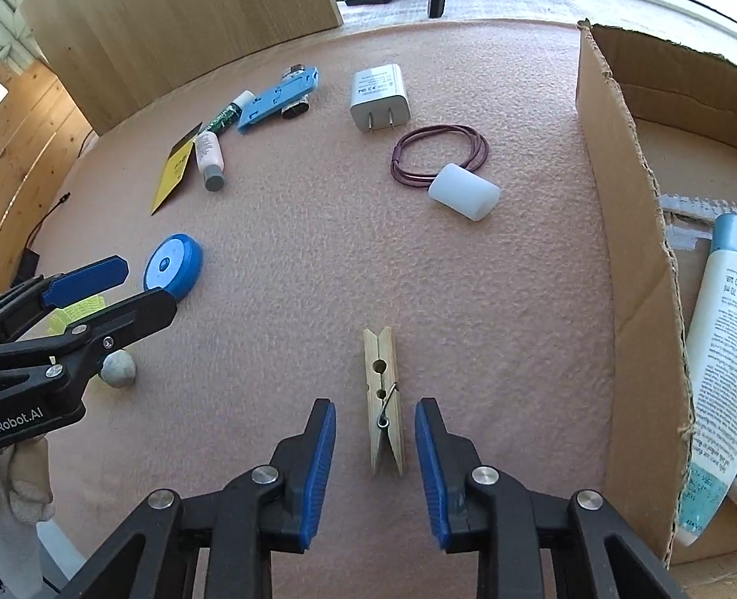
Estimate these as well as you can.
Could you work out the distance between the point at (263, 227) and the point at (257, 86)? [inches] 8.1 inches
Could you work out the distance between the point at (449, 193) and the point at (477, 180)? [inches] 0.6 inches
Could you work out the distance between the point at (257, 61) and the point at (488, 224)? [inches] 14.3 inches
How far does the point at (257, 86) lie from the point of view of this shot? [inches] 11.8 inches
